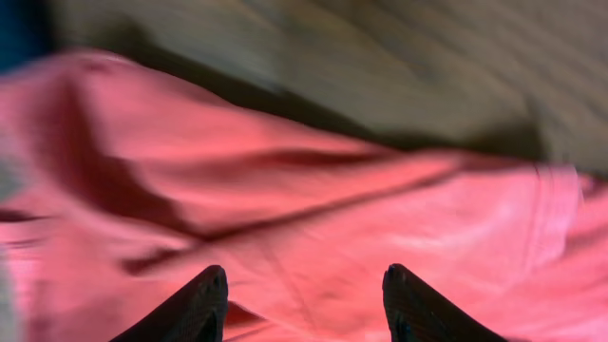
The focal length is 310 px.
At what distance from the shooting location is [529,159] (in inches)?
8.14

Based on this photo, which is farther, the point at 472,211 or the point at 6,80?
the point at 472,211

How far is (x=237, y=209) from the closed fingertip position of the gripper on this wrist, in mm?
97

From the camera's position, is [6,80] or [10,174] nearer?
[6,80]

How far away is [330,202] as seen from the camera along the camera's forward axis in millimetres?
189

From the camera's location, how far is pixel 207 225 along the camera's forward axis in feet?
0.613

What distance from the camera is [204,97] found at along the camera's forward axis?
0.164 m

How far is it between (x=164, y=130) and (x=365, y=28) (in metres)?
0.123

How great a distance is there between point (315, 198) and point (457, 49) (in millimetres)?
121

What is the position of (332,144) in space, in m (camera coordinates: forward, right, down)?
(0.182, 0.015, -0.016)

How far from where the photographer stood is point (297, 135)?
178mm

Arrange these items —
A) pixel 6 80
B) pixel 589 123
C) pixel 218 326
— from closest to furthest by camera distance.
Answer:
1. pixel 218 326
2. pixel 6 80
3. pixel 589 123

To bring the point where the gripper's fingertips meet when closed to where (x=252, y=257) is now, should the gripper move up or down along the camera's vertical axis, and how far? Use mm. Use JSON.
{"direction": "down", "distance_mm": 21}

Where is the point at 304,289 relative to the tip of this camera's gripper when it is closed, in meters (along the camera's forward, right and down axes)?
(0.113, 0.000, 0.046)

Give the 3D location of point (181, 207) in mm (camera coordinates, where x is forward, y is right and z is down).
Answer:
(180, -73, 21)

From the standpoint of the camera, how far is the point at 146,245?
0.183m

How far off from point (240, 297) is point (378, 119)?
144 millimetres

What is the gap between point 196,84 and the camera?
0.171m

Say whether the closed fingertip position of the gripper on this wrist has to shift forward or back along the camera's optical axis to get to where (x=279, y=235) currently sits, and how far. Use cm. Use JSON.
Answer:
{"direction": "forward", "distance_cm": 9.7}

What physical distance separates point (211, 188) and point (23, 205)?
0.115 meters

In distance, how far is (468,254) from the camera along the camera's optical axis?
0.699 feet

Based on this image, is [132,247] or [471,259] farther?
[471,259]

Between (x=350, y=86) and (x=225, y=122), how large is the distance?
7.4cm

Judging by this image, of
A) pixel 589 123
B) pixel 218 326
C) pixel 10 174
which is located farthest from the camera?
pixel 589 123

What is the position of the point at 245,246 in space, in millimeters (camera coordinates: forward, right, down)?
(192, -38, 47)

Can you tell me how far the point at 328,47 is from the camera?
173 mm

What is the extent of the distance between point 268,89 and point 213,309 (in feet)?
0.412
